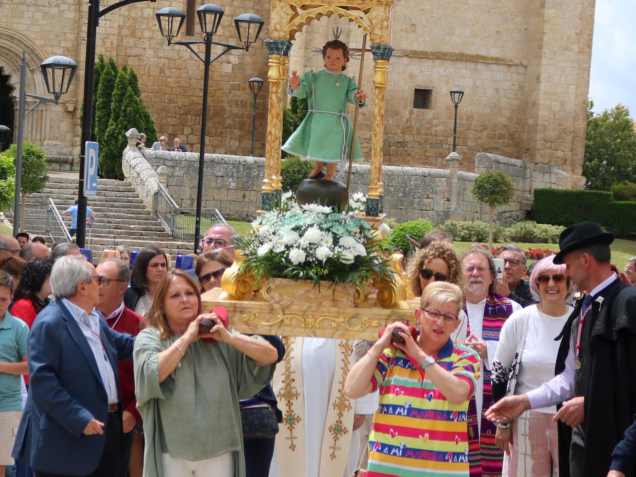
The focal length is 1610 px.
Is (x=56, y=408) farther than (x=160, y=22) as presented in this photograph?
No

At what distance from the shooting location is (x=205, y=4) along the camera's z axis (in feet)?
185

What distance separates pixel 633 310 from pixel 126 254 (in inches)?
528

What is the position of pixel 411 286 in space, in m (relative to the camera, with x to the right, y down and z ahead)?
(0.56, 0.29, 9.84)

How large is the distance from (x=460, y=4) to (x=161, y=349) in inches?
2034

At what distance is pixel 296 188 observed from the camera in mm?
12243

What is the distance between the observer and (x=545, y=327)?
9465 mm

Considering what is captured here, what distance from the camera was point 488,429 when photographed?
386 inches

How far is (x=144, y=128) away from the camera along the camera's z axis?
55670 millimetres

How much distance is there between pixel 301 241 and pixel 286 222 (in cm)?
24

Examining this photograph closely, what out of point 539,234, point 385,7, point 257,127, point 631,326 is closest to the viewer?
point 631,326

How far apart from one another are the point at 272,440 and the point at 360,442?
0.83 meters

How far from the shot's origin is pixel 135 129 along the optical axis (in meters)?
53.9

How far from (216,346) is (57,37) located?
5159 cm

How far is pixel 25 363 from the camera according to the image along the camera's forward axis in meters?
10.5

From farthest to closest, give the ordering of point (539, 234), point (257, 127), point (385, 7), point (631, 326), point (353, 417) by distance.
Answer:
1. point (257, 127)
2. point (539, 234)
3. point (385, 7)
4. point (353, 417)
5. point (631, 326)

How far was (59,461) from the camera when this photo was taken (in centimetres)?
841

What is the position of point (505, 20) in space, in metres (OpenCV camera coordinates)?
(6.79, -7.91, 59.18)

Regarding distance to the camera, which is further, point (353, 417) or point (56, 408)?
point (353, 417)

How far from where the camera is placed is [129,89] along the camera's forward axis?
184ft

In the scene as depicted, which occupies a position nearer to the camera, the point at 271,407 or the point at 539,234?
the point at 271,407

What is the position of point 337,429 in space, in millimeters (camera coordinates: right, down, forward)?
(115, 1178, 10048)

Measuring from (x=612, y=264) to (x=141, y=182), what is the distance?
39298 mm
